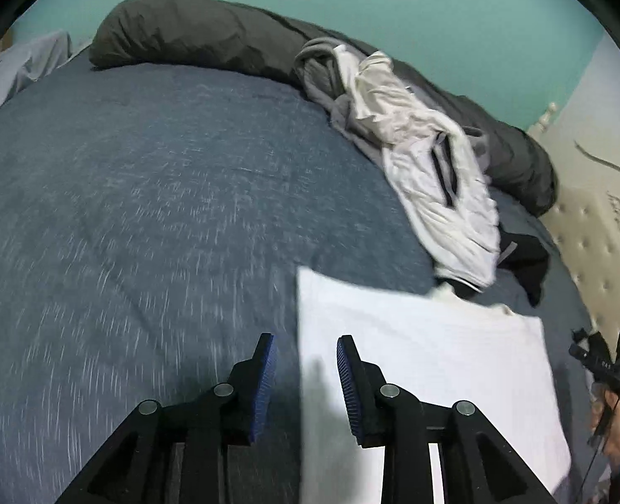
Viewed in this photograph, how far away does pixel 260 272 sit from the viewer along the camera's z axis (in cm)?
19.6

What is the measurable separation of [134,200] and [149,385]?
0.161 metres

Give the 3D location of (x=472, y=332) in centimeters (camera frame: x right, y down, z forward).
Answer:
(18.2, 8.5, 23.5)

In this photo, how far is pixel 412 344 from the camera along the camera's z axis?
0.189 meters

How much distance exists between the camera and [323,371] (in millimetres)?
161

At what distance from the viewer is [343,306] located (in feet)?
0.625

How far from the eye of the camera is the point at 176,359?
0.430 ft

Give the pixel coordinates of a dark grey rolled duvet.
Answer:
[187,34]

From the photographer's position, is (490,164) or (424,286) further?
(490,164)

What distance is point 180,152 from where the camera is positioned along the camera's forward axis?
0.252 m

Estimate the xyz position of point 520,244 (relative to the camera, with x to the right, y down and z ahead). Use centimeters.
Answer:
(41.0, -2.5, 37.6)

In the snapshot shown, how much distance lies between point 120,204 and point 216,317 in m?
0.140

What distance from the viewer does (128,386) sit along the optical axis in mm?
107

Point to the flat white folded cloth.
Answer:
[421,364]

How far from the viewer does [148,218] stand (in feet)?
0.607

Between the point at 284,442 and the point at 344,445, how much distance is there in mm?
43

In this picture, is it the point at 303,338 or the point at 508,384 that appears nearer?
the point at 303,338

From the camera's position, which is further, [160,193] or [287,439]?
[160,193]

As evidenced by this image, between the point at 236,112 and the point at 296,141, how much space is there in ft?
0.375
